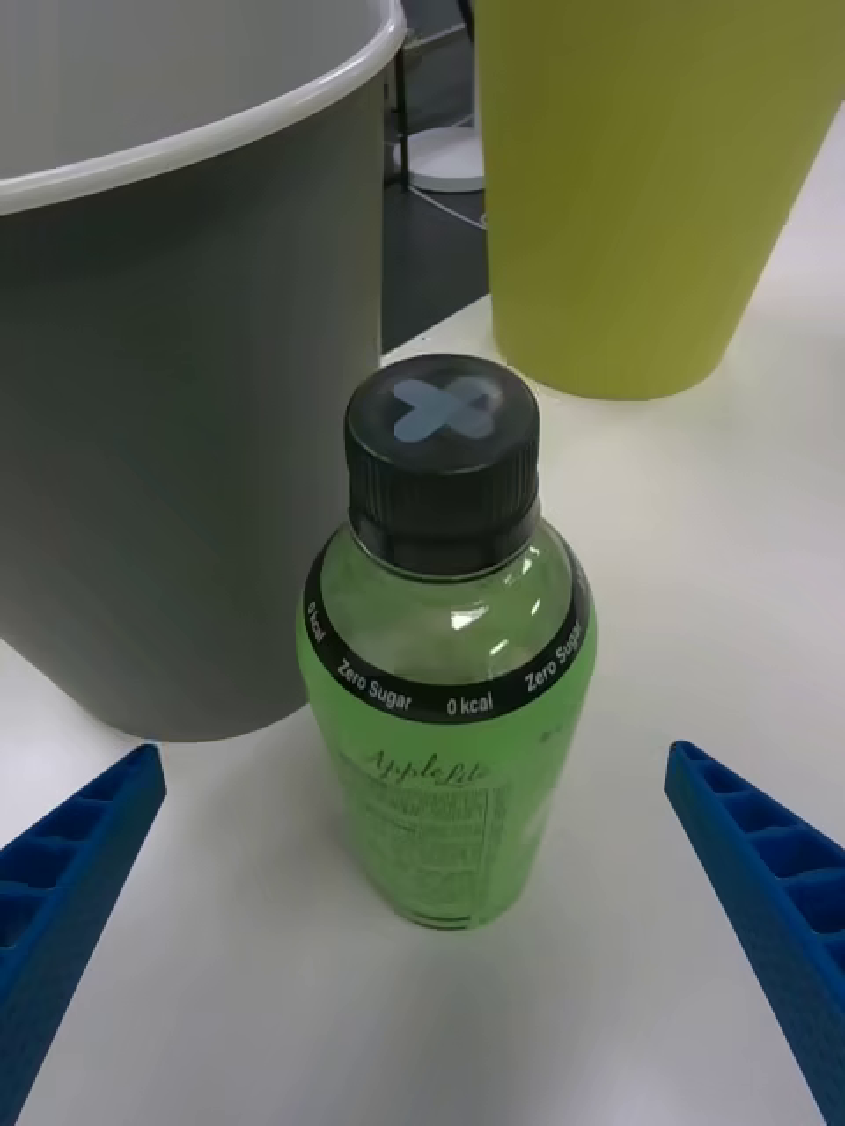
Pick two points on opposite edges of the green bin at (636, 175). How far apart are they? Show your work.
Physical size ≈ 16.5 cm
Opposite edges: (484, 200), (794, 200)
Size in the image = 794 - 484 = 310 px
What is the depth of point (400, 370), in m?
0.11
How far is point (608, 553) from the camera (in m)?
0.35
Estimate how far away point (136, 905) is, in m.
0.26
